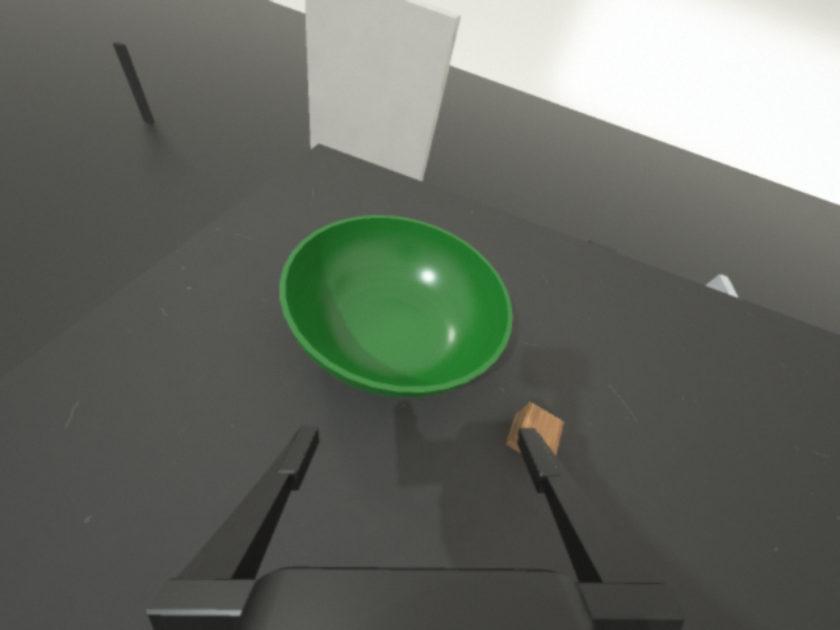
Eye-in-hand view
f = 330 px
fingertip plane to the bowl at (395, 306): 14.3 cm
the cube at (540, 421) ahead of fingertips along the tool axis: 6.7 cm
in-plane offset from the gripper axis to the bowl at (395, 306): Left 1.9 cm, up 0.6 cm
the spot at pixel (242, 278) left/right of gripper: Left
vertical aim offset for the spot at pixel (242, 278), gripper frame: Up 2.8 cm
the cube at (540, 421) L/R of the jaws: Right
